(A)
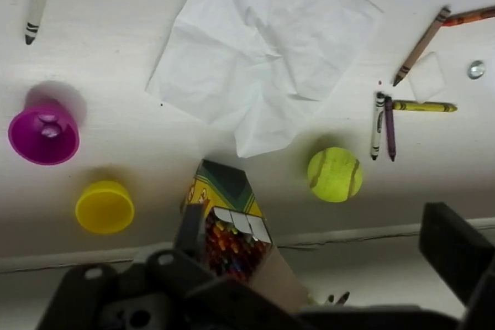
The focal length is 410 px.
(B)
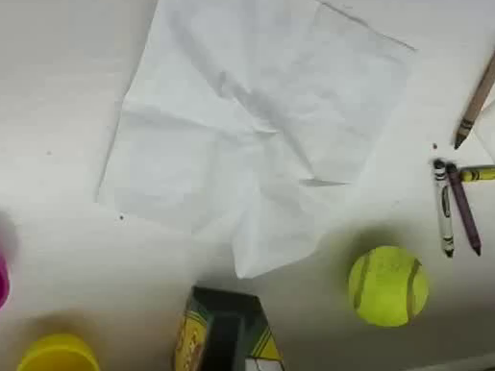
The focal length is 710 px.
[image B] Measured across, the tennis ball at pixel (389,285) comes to 6 cm.
